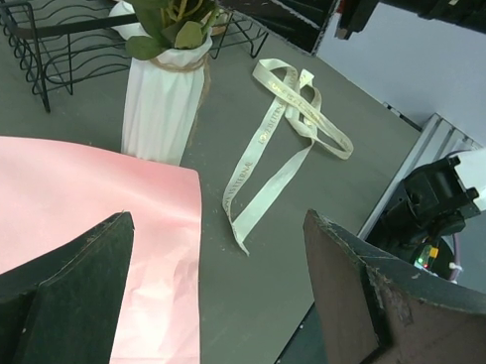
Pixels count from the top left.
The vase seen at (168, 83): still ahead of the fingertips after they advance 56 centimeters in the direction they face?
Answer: No
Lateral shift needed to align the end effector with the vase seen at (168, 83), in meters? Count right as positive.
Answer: -0.048
